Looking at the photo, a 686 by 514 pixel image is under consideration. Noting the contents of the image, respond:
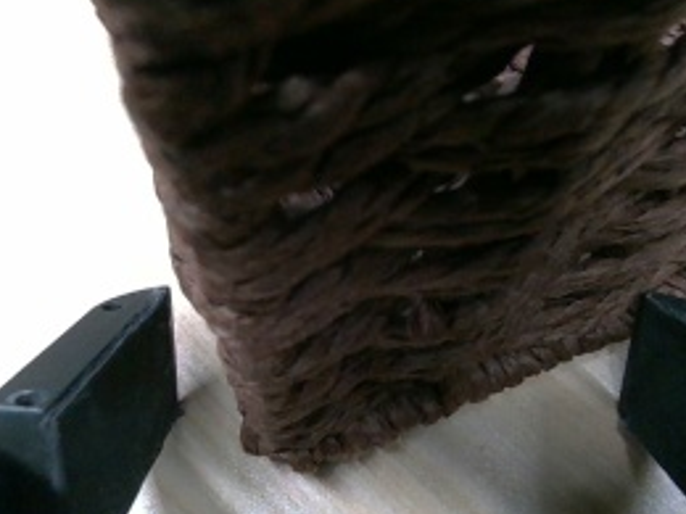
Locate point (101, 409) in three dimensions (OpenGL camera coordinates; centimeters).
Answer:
(-2.8, -1.7, -6.5)

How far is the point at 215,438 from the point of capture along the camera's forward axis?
0.095 meters

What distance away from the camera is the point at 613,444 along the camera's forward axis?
88mm

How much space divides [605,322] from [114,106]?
0.115 metres

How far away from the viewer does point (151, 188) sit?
124mm

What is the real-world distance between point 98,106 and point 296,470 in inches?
3.83

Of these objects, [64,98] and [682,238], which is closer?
[682,238]

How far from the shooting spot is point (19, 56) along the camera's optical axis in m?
0.146

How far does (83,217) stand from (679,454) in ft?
0.373

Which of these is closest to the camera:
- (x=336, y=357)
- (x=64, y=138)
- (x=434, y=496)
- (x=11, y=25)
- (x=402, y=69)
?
(x=402, y=69)

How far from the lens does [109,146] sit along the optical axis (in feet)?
0.426

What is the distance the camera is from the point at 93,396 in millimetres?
63

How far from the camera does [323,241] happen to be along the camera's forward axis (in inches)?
1.56

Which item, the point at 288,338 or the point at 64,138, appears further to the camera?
the point at 64,138

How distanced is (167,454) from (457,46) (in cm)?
8.5

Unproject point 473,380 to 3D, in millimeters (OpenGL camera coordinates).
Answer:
(19, -18, -83)

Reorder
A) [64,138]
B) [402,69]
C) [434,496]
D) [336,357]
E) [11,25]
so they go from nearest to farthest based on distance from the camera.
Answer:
[402,69] < [336,357] < [434,496] < [64,138] < [11,25]

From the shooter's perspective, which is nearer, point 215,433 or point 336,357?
point 336,357

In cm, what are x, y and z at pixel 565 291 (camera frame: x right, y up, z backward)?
(2.9, -0.4, -7.5)

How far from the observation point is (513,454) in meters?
0.095

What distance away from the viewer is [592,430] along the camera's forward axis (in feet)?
0.291
